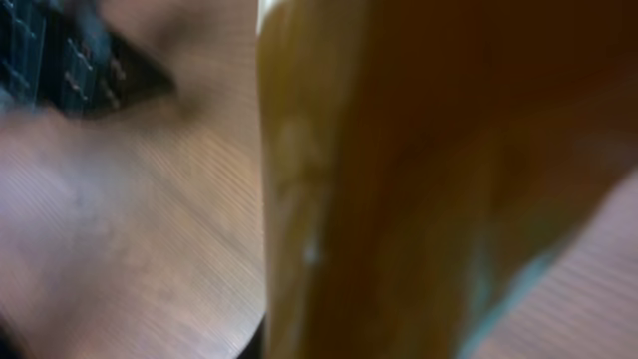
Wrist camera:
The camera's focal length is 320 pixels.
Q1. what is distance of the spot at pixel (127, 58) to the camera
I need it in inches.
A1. approximately 8.9 inches

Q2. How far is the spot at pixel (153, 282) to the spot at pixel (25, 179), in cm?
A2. approximately 27.1 centimetres

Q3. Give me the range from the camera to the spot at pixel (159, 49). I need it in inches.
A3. approximately 15.3 inches

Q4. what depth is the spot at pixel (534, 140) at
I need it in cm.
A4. approximately 25.1 centimetres

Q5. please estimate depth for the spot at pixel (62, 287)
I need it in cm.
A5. approximately 40.5 centimetres

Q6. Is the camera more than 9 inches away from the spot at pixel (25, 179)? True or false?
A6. true

